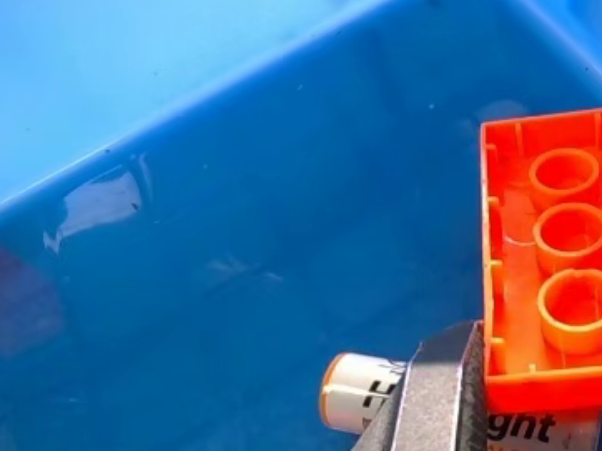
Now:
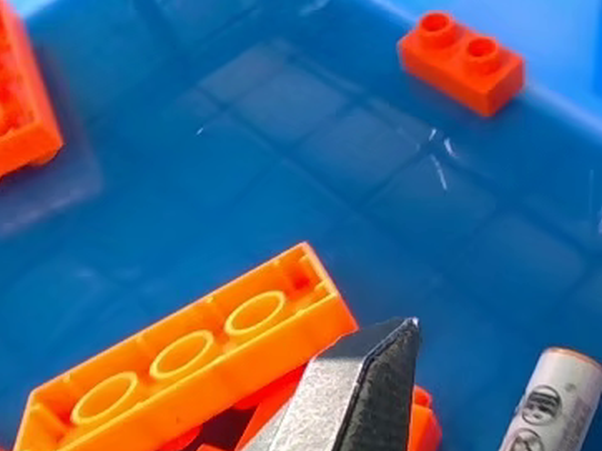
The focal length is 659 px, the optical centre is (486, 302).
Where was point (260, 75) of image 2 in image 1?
hidden
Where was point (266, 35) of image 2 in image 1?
hidden
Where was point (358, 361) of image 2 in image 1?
on the gripper
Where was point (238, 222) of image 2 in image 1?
out of view
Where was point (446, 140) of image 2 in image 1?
out of view
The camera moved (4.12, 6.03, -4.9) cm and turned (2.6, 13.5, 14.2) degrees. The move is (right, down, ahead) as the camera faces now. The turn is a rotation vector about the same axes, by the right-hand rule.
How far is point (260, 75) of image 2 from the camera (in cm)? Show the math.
In image 1: hidden, so can't triangulate
Depth by eye ≈ 19.3 cm
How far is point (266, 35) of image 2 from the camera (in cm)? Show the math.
In image 1: hidden, so can't triangulate
Depth by eye ≈ 20.1 cm
